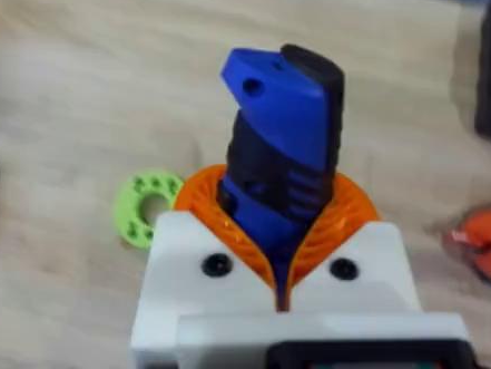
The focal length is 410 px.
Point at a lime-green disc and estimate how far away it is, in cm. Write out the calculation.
Pixel: (154, 183)
Edge pixels: (124, 238), (160, 172)
Span in the image = sqrt((160 - 124)**2 + (238 - 172)**2) = 75 px
True span ~ 8.4 cm
Distance = focal length * true span / span in the image = 410 * 8.4 / 75 = 45.9 cm
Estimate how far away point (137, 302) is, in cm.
45.4
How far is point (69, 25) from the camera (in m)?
0.547
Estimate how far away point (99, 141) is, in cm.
50.5
